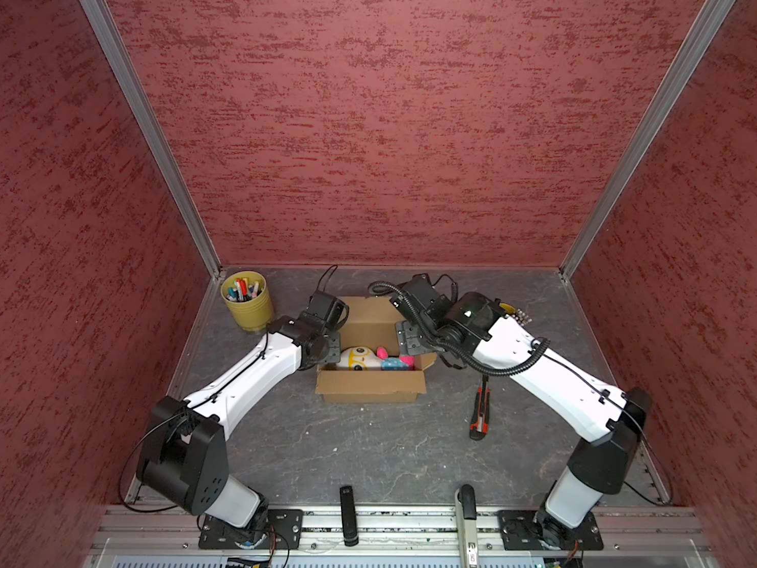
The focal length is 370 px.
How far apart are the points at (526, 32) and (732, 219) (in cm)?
53.9
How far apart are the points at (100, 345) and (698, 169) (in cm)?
128.8
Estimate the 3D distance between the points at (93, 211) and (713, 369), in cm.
127.1
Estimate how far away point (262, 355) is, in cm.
54.7
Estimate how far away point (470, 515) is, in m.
0.735
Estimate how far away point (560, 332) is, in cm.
108.0
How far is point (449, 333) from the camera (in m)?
0.506
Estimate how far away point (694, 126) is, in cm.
78.2
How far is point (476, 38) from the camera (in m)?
0.747
